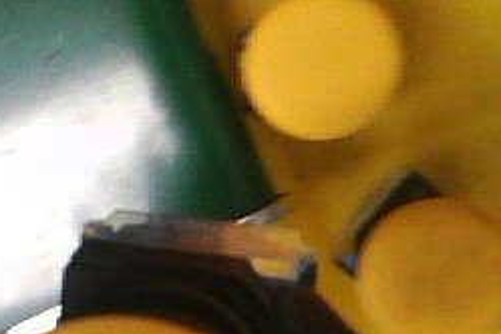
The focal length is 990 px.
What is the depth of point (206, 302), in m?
0.12
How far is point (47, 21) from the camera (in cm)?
26.1
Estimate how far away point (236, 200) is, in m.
0.25
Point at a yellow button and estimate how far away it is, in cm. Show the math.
Pixel: (320, 65)
Edge pixels: (265, 120), (378, 6)
Size in pixels = sqrt((378 - 265)^2 + (120 - 6)^2) = 161 px
Physical size: about 3.9 cm
Depth = focal length * physical size / size in pixels = 990 * 3.9 / 161 = 24.0 cm
